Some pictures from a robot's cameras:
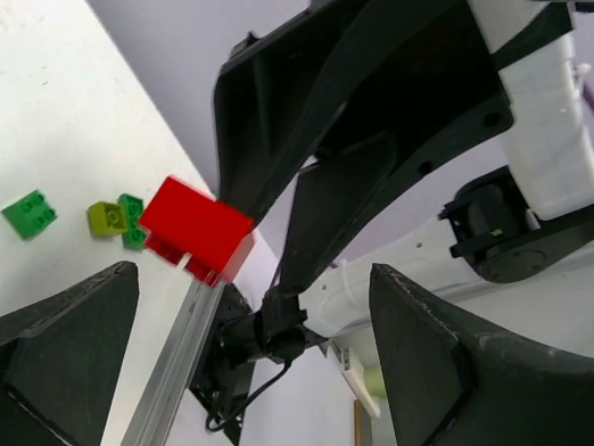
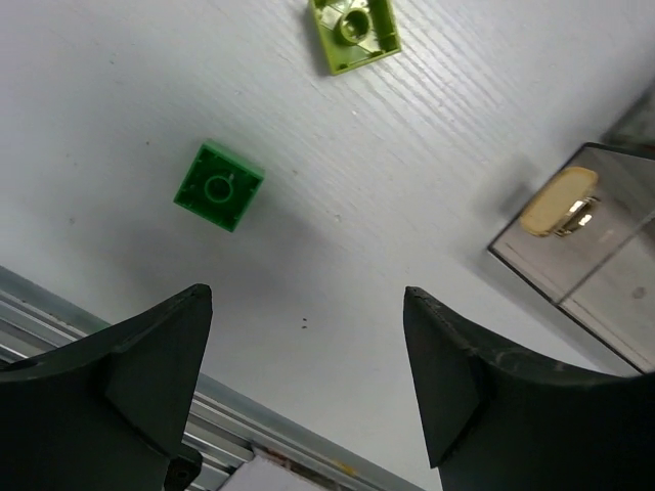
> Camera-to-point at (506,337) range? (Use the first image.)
Looking through the camera, the point at (506,337) is about 8.8 cm away.
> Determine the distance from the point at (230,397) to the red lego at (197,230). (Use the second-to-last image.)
Between the point at (230,397) and the red lego at (197,230), the distance is 48.1 cm.
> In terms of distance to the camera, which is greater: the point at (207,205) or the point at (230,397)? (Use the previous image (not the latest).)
Measured from the camera, the farther of the point at (207,205) and the point at (230,397) is the point at (230,397).
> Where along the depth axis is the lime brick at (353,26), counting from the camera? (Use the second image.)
The z-distance from the camera to the lime brick at (353,26) is 17.6 cm.
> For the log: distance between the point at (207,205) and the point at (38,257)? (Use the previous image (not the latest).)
The point at (207,205) and the point at (38,257) are 31.9 cm apart.
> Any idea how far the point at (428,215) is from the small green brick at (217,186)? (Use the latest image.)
The small green brick at (217,186) lies at a distance from the point at (428,215) of about 11.6 cm.
